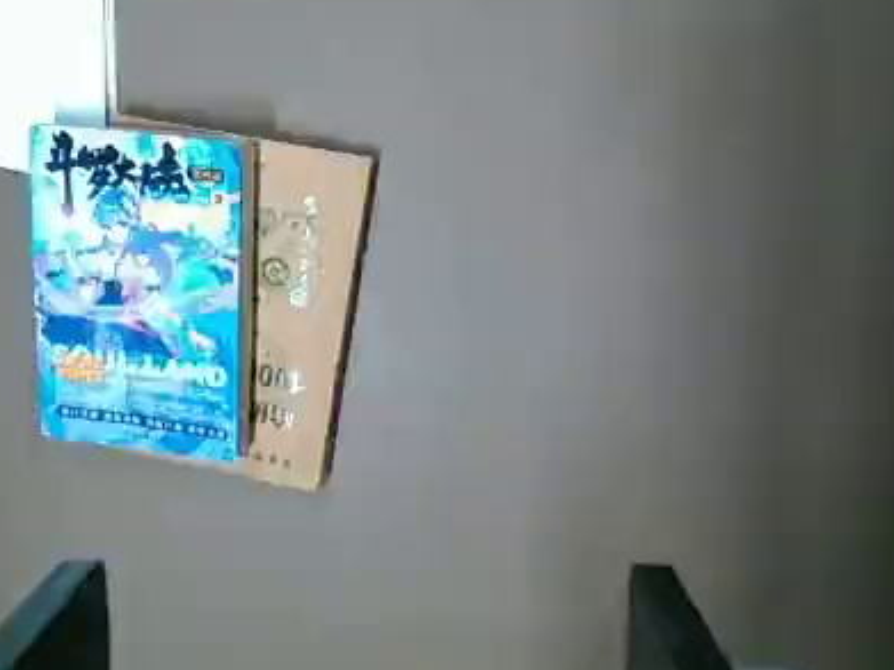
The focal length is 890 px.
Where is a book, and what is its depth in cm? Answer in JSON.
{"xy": [138, 213], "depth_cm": 55.4}
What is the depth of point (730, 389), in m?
0.577
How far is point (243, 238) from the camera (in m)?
0.548
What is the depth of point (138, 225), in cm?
55.6
